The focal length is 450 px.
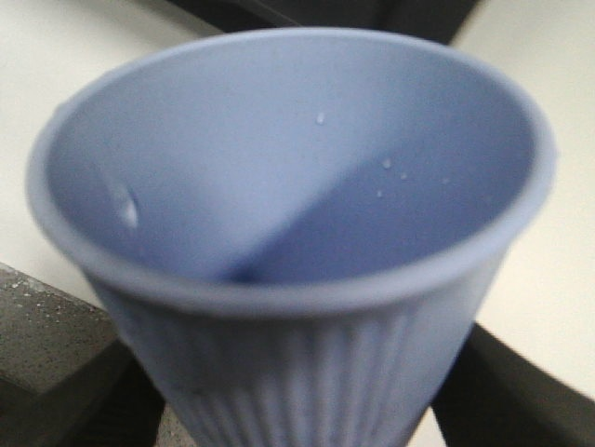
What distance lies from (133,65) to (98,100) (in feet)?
0.042

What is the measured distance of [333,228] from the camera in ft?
0.428

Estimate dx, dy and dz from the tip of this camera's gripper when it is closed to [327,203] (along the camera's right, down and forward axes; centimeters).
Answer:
(0.7, -3.5, 0.9)

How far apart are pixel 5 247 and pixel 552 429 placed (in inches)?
18.95

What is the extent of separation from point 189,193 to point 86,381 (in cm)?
4.6

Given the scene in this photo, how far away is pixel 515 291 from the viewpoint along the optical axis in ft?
1.205

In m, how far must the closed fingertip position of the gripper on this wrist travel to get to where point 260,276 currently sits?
0.028

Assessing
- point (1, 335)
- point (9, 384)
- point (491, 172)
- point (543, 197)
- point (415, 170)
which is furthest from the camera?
point (1, 335)

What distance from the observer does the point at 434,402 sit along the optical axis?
4.20 inches

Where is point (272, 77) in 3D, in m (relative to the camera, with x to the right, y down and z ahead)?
(-0.007, -0.032, 0.108)

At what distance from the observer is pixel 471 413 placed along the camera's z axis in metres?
0.089

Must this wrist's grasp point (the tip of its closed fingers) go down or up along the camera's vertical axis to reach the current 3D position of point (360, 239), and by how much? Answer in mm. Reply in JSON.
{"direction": "up", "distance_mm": 24}

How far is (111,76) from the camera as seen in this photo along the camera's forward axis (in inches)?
3.51

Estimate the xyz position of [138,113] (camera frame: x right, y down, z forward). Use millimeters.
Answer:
(-33, -20, 93)

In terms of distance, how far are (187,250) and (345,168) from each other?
0.046m

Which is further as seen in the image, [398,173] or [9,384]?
[9,384]

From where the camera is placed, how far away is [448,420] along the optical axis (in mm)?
100

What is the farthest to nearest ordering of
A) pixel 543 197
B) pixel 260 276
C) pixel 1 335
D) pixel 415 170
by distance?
pixel 1 335, pixel 260 276, pixel 415 170, pixel 543 197

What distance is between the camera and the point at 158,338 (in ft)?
0.202

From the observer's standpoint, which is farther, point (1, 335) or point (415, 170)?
point (1, 335)

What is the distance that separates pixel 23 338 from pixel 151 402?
0.372 metres

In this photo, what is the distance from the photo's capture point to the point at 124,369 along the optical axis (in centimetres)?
8.4

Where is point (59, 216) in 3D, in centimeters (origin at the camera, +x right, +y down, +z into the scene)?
(-3.3, 0.0, 6.2)

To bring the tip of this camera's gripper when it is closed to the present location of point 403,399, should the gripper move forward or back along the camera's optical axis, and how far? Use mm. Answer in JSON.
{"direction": "back", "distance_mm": 41}

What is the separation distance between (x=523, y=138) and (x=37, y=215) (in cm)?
7.3

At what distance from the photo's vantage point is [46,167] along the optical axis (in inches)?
2.75

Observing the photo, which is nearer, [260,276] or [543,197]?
[543,197]
